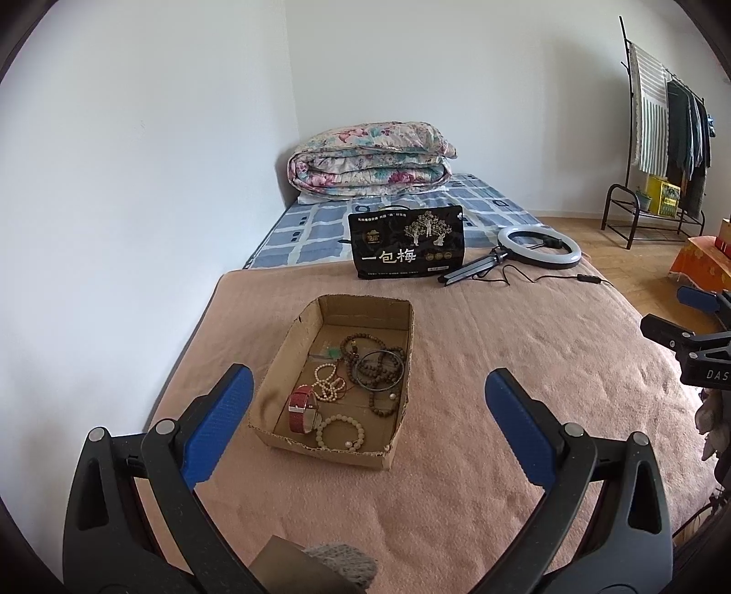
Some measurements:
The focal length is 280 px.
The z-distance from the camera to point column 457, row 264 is 586mm.
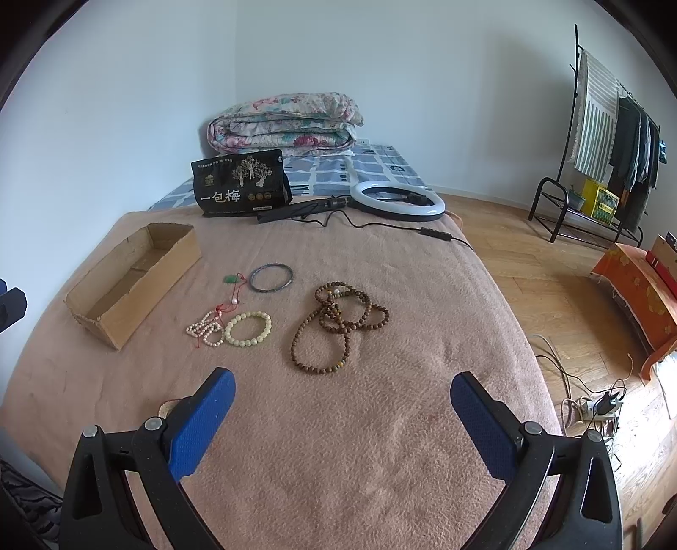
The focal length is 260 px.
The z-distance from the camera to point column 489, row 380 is 267mm.
